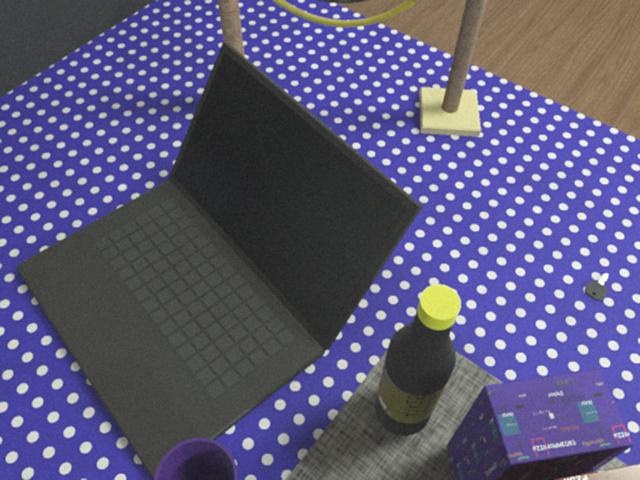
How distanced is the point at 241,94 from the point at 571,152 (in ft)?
1.584

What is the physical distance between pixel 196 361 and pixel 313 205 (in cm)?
21.4

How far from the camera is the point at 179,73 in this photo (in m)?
0.944

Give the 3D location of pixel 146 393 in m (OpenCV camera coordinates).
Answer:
(-0.184, 0.163, 0.628)

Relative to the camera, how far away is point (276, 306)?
2.263 feet

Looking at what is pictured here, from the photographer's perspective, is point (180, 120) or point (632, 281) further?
point (180, 120)

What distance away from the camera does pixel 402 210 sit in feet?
1.898

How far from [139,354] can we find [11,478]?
0.550 ft

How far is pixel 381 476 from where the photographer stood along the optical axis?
1.944 ft

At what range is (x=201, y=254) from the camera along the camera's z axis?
731mm

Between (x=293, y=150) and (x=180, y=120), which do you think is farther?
(x=180, y=120)

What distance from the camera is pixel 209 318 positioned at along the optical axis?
0.679 m

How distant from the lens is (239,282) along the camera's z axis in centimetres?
70.7

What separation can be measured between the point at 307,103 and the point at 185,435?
523mm

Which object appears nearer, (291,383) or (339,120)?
(291,383)

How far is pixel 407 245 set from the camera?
0.756m

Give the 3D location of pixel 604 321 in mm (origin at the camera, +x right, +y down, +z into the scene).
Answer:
(335, 96, 696)

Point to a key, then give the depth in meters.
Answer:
(597, 288), 0.719 meters

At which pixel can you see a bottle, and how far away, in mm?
[418,364], 490 mm
